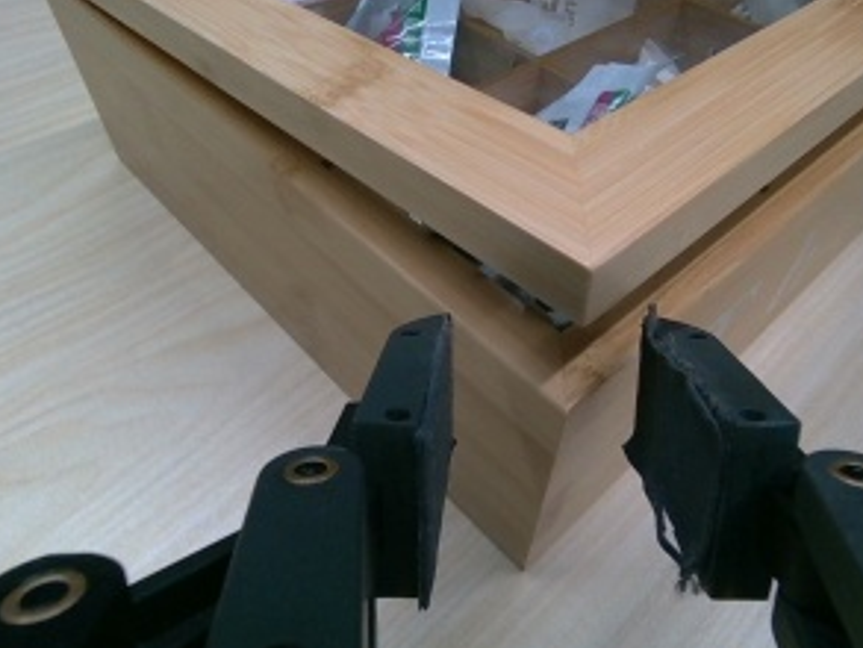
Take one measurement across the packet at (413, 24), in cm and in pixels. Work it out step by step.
True size: about 3.0 cm
Edges: (352, 15), (454, 30)
Apparent size = sqrt((454 - 352)^2 + (30 - 15)^2) = 103 px
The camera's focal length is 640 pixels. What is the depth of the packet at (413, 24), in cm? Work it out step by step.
Depth = focal length * true size / apparent size = 640 * 3.0 / 103 = 18.6 cm
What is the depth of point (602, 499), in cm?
17.6
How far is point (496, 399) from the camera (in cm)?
12.1
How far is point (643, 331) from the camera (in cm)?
9.7
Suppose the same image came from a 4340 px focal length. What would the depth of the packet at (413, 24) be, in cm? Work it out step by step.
Depth = focal length * true size / apparent size = 4340 * 3.0 / 103 = 126.4 cm
